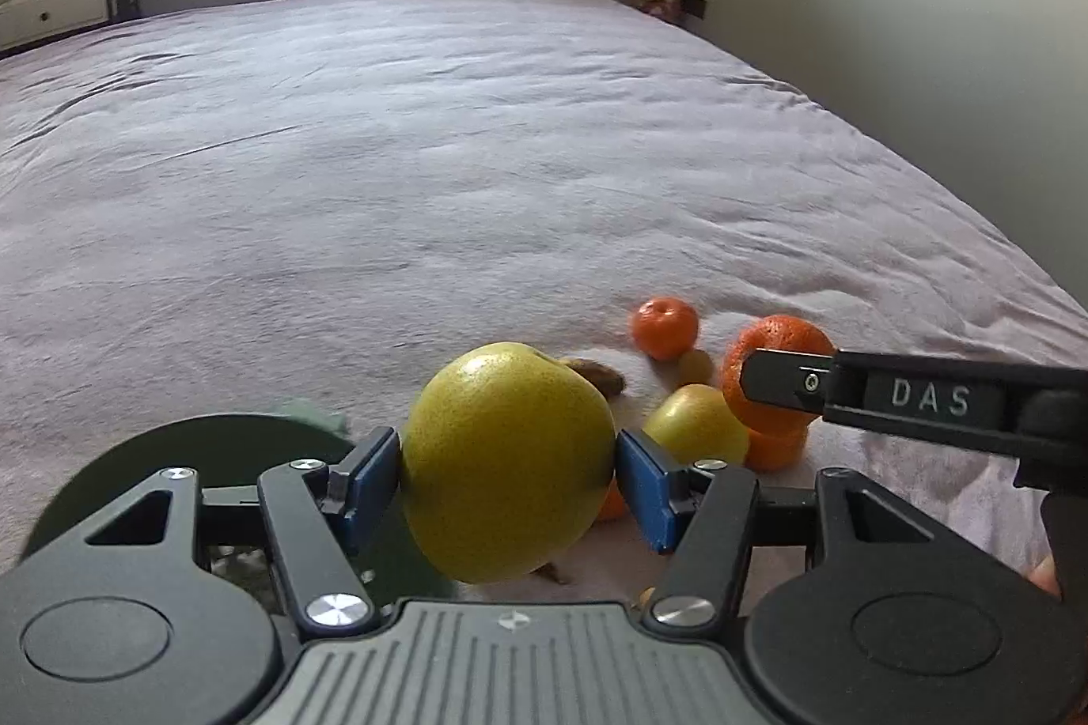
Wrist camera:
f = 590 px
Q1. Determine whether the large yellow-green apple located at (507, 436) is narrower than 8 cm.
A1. yes

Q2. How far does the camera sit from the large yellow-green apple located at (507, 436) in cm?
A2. ~12.9 cm

